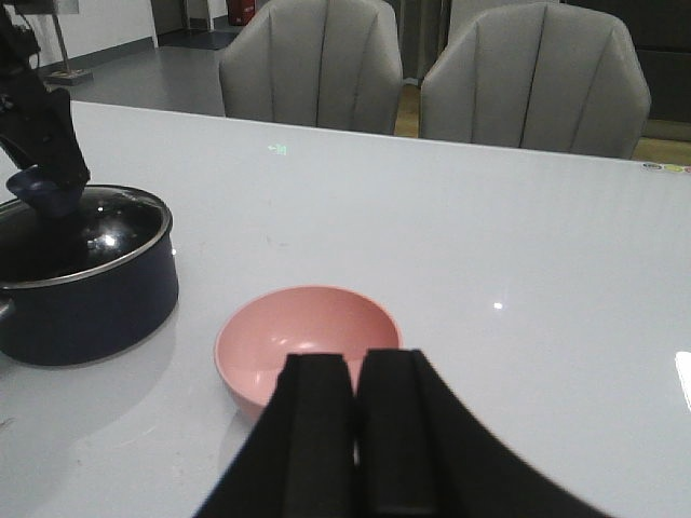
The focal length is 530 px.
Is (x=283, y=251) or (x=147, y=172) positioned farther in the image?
(x=147, y=172)

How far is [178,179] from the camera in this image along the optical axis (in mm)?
759

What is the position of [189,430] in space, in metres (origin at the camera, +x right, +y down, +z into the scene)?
(-0.110, 0.133, 0.387)

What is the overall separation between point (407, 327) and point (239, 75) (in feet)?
3.50

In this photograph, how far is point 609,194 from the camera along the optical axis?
2.457 ft

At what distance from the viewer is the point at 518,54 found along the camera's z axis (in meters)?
1.24

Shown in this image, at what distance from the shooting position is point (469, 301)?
529 millimetres

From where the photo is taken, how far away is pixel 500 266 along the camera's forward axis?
586mm

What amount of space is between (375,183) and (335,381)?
2.202ft

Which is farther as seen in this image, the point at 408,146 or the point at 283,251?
the point at 408,146

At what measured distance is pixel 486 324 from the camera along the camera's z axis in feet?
1.64

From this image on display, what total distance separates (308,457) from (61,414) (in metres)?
0.38

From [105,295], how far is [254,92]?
1087mm

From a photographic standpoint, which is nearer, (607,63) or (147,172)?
(147,172)

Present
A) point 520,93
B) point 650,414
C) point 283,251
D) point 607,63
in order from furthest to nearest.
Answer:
point 520,93
point 607,63
point 283,251
point 650,414

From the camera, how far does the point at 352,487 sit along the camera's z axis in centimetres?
7.9

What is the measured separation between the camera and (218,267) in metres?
0.57

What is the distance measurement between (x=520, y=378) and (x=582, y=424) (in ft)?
0.19

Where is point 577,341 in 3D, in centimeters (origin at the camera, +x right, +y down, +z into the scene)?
(21.2, 8.6, 48.2)

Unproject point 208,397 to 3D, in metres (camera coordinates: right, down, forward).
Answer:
(-0.103, 0.117, 0.414)

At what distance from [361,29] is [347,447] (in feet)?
4.49

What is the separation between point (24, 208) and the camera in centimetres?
46.9

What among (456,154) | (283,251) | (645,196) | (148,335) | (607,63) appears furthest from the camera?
(607,63)
